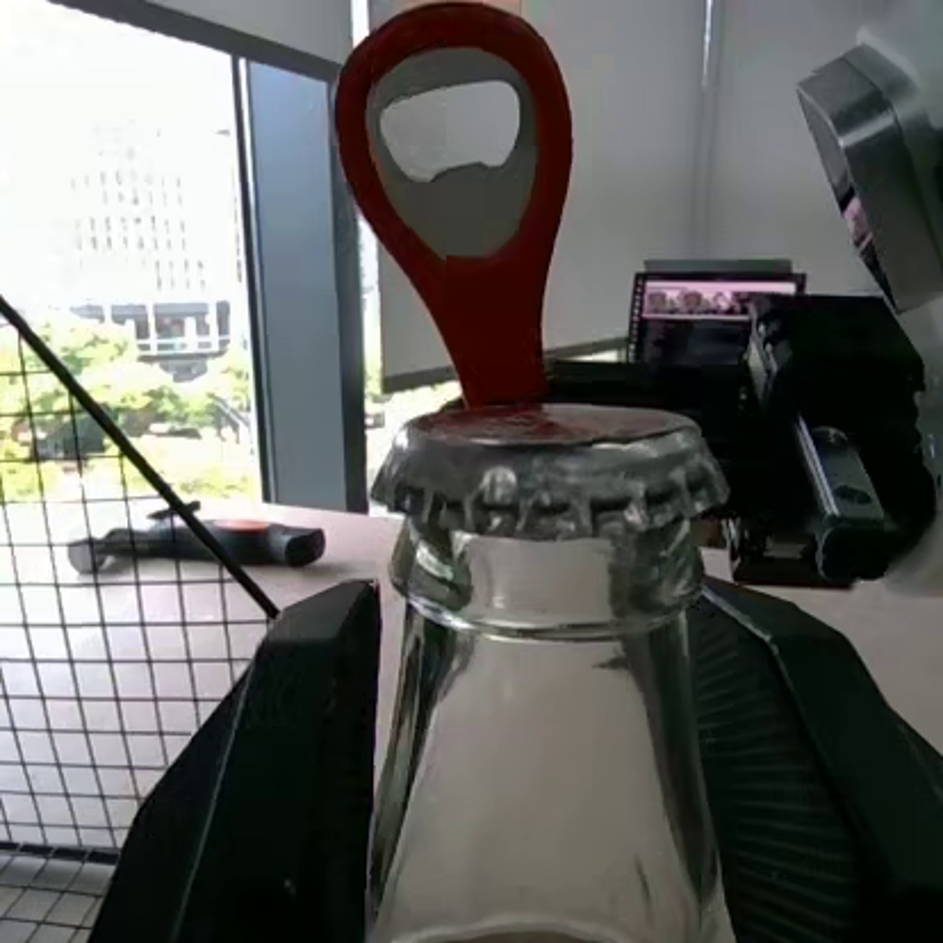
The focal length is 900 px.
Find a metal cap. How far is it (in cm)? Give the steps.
Location: (509, 472)
Endpoints: (381, 471), (718, 471)
Apparent span = 718 - 381 = 337 px
Real span ≈ 3.1 cm
Depth = focal length * real span / apparent span = 900 * 3.1 / 337 = 8.3 cm
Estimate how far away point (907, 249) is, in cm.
15.2
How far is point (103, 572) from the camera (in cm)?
57.0
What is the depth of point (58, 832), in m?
0.303
